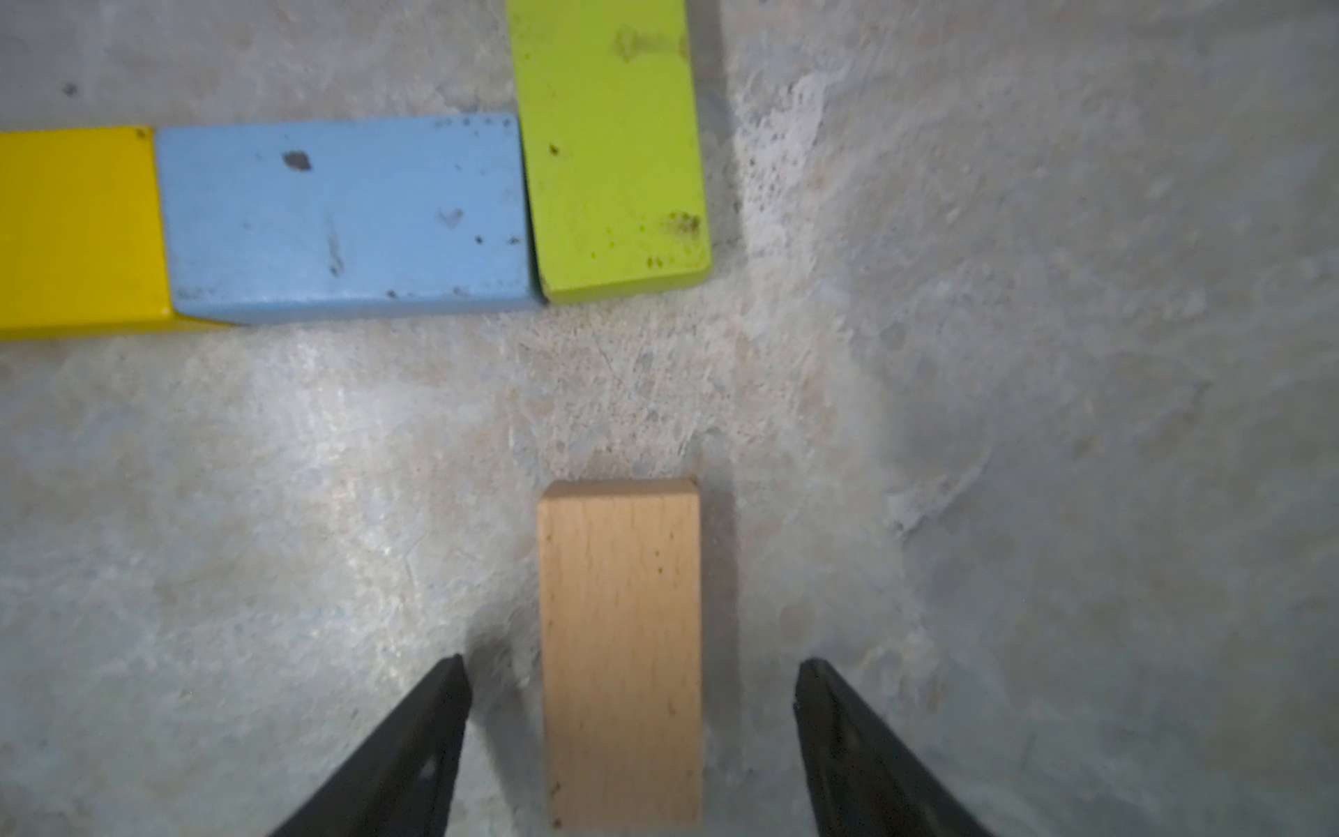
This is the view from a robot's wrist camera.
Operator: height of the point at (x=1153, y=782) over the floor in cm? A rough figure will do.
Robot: 0 cm
